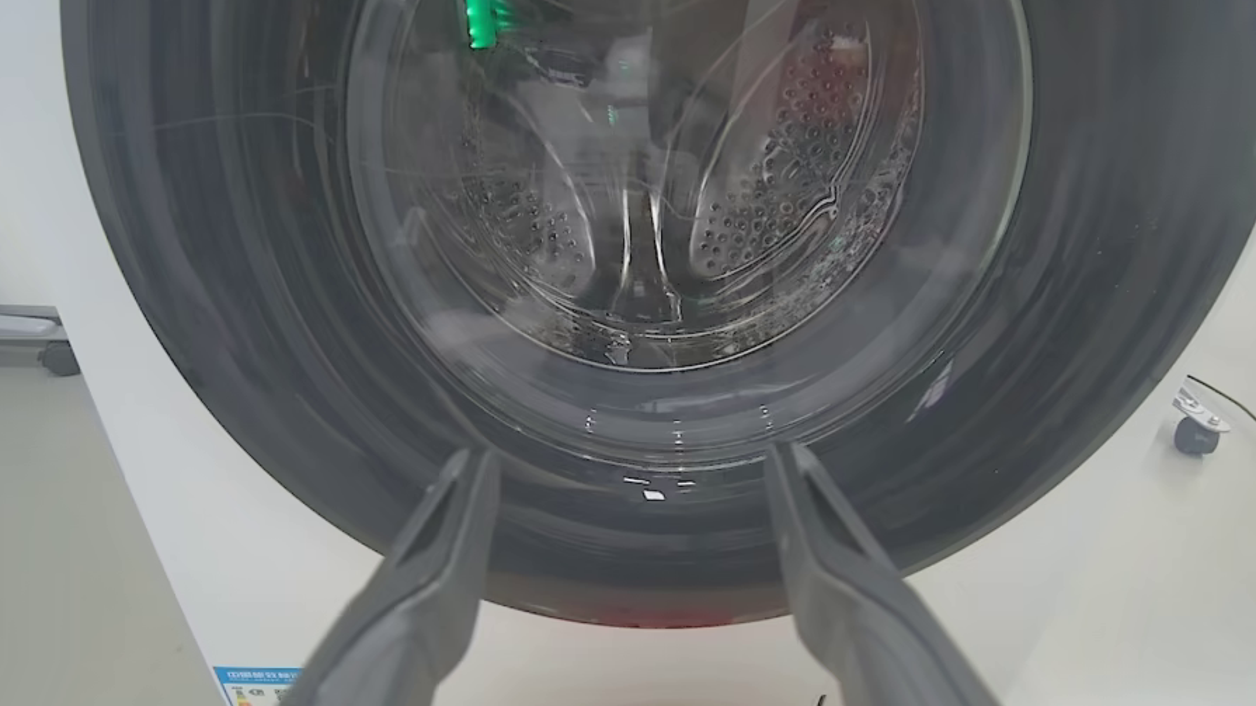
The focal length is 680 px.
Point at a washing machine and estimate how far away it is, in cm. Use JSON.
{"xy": [423, 96], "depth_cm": 28.6}
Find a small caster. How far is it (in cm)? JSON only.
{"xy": [48, 360], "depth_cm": 83.5}
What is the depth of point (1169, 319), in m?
0.29
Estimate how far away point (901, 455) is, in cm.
33.6
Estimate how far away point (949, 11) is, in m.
0.27
